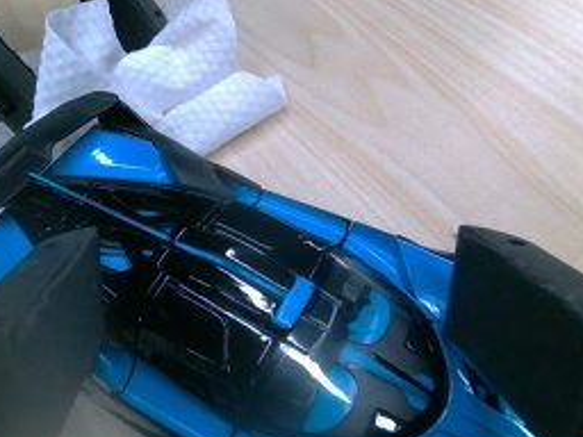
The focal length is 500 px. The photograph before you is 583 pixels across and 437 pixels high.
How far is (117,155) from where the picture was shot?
0.128 m

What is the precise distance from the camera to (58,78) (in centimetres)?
14.3

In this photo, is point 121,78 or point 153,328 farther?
point 121,78

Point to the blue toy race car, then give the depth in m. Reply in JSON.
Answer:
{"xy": [251, 333], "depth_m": 0.095}

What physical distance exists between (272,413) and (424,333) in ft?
0.106

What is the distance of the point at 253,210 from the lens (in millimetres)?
112

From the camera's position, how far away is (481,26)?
212 mm

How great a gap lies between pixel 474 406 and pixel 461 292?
0.063 feet

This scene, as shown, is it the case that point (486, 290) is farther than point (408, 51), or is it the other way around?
point (408, 51)

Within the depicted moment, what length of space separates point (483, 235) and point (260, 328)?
4.3 cm

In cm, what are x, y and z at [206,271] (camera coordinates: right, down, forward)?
(-1.8, 1.1, 10.1)

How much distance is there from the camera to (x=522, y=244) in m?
0.085

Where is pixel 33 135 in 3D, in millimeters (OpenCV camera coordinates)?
(-69, -22, 126)

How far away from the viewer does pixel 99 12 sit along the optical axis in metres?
0.157

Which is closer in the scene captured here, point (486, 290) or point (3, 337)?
point (3, 337)

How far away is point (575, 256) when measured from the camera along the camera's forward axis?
14.4 centimetres

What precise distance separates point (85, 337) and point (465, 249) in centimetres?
6.4

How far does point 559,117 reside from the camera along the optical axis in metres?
0.178
